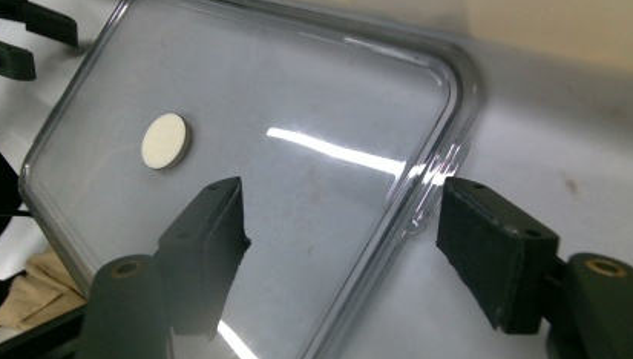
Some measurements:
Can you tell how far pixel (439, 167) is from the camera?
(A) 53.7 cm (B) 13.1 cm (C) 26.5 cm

(B) 13.1 cm

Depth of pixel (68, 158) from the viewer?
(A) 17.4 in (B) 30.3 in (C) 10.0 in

(C) 10.0 in

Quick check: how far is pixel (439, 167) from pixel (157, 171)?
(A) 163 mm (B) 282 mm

(A) 163 mm

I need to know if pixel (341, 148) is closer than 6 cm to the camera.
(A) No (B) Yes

(A) No

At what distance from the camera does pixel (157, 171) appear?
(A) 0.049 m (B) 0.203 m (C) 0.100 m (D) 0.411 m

(B) 0.203 m

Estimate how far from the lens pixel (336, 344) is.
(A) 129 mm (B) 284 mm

(A) 129 mm

